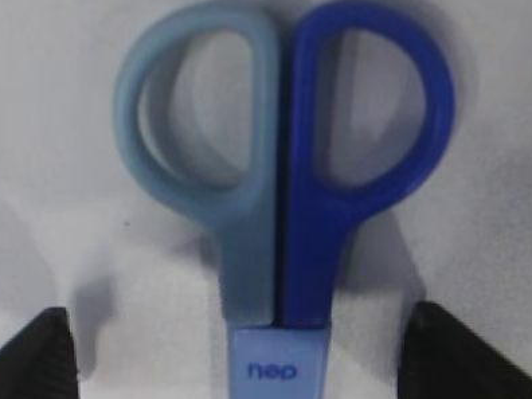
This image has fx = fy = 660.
Give the two-axis move, ignoring depth, that centers the gripper on the blue scissors seen at (278, 253). Answer: 0.8 cm to the right and 1.6 cm up.
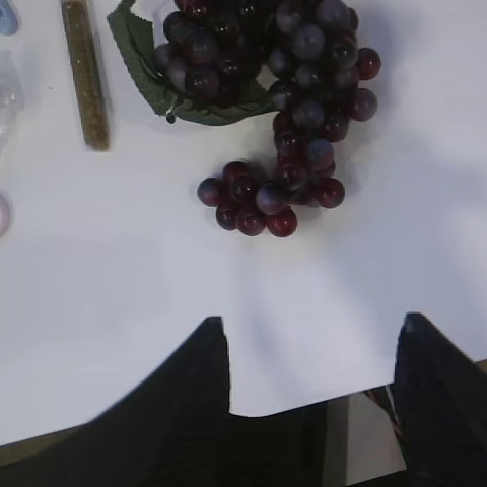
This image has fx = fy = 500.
Give the two-axis move, ignoring depth, that centers the gripper on the grape seen at (278, 96). Answer: 1.4 cm to the left and 2.1 cm up.
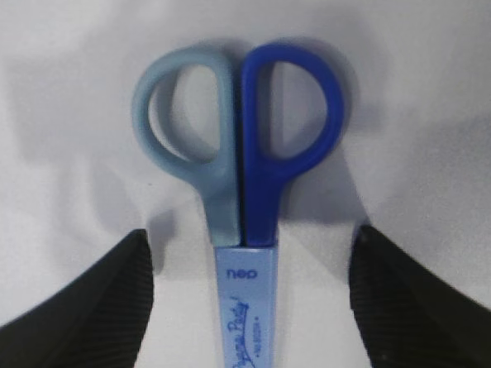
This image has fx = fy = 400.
Give the two-axis move, ignoring depth, that centers the gripper on the light blue blade sheath seen at (246, 293). Answer: 0.1 cm to the left and 1.3 cm down.
